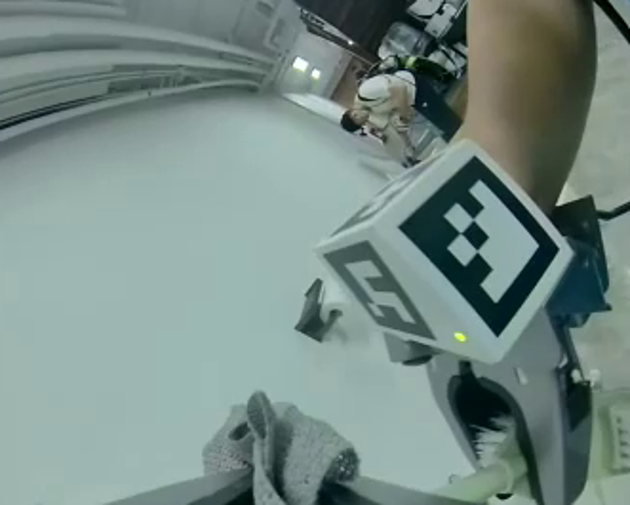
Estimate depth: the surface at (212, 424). Around 49.9cm
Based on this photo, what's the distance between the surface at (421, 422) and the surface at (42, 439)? Around 100.9cm
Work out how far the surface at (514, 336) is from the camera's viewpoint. Around 8.8cm
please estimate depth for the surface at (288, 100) Around 459.0cm
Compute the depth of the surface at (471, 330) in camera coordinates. Around 8.8cm
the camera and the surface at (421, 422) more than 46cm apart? Yes
